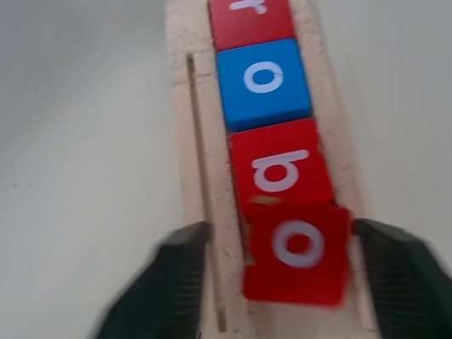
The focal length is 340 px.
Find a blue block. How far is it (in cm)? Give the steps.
Pixel: (264, 88)
Edge pixels: (221, 93), (304, 76)
Apparent size = √((304 - 221)² + (93 - 76)²) = 85 px
Physical size ≈ 3.2 cm
Distance from the camera = focal length · physical size / apparent size = 340 · 3.2 / 85 = 12.8 cm
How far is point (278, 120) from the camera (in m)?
0.125
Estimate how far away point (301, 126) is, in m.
0.120
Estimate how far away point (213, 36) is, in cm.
13.9
